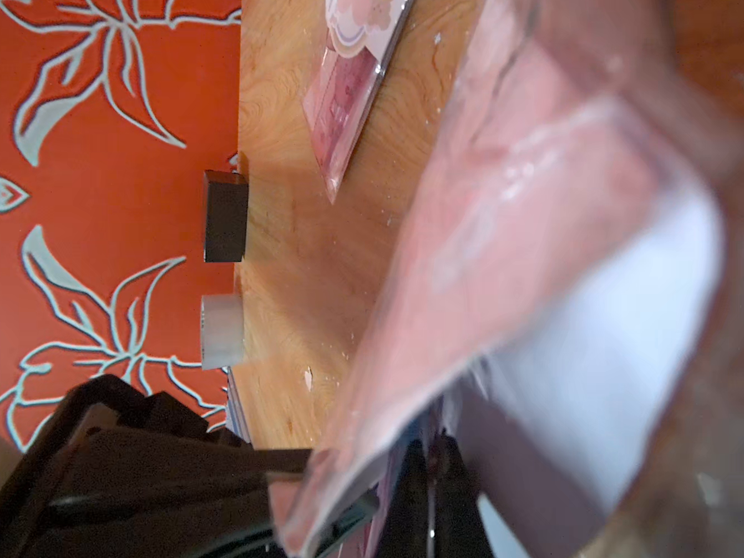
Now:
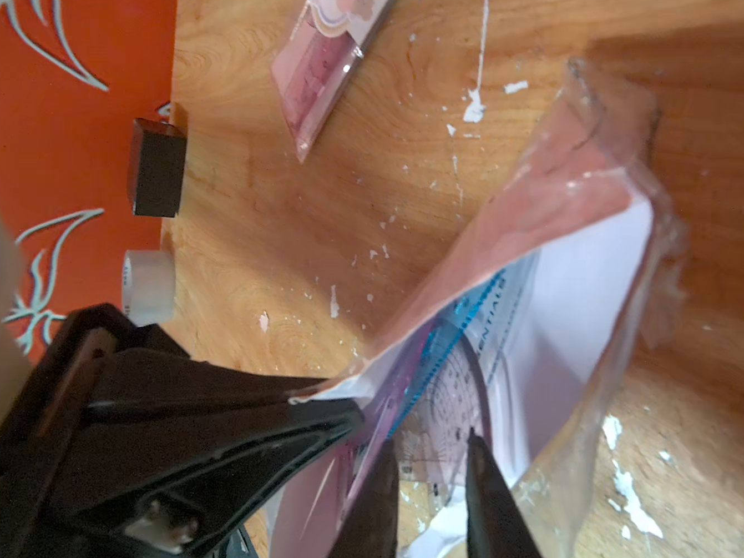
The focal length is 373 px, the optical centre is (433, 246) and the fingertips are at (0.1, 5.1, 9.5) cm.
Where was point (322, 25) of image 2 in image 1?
[340, 46]
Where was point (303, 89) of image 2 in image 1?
[330, 121]
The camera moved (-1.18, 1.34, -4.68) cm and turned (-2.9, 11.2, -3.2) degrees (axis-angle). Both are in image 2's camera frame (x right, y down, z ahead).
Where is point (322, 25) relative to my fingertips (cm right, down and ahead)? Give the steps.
Same point in image 1: (340, 46)
Lens distortion: small
Without the rotation = (340, 46) rotated by (2.9, -11.2, 3.2) degrees = (267, -2)
Shift in x = 267 − 322 = -55 px
Pixels from centre = 267 − 433 = -166 px
Depth = (focal length × move right − pixels from centre × move ahead) / shift = (373 × (-1.18) − (-166) × (-4.68)) / (-55) = (-440.14 − 776.88) / (-55) = -1217.02 / (-55) = 22.1 cm
Right of the camera ≈ -6.6 cm
Down from the camera ≈ -12.1 cm
Offset = (right, down, depth) − fingertips = (-6.6, -12.1, 22.1) − (0.1, 5.1, 9.5) = (-6.7, -17.2, 12.6) cm
Would closing now pinch that exact spot? no
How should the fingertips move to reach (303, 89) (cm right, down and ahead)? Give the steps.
Same point in image 1: (330, 121)
Lens distortion: small
Without the rotation = (330, 121) rotated by (2.9, -11.2, 3.2) degrees = (252, 81)
Shift in x = 252 − 303 = -51 px
Pixels from centre = 252 − 433 = -181 px
Depth = (focal length × move right − pixels from centre × move ahead) / shift = (373 × (-1.18) − (-181) × (-4.68)) / (-51) = (-440.14 − 847.08) / (-51) = -1287.22 / (-51) = 25.2 cm
Right of the camera ≈ -8.8 cm
Down from the camera ≈ -9.9 cm
Offset = (right, down, depth) − fingertips = (-8.8, -9.9, 25.2) − (0.1, 5.1, 9.5) = (-8.9, -15.0, 15.7) cm
Would closing now pinch that exact spot? no
